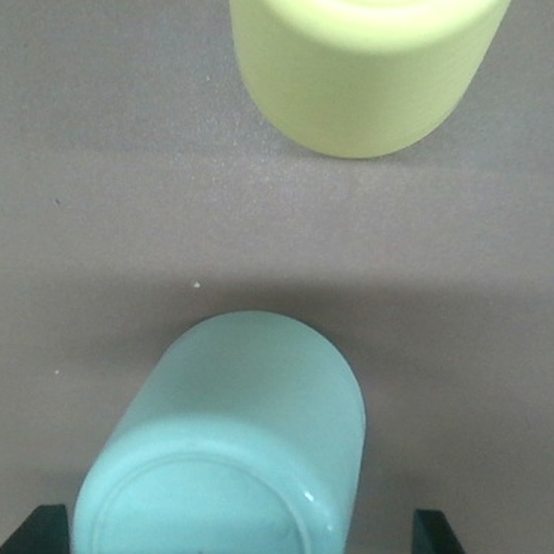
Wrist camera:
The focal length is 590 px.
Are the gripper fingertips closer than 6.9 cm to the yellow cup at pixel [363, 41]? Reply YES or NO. NO
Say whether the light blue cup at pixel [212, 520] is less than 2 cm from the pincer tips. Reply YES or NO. NO
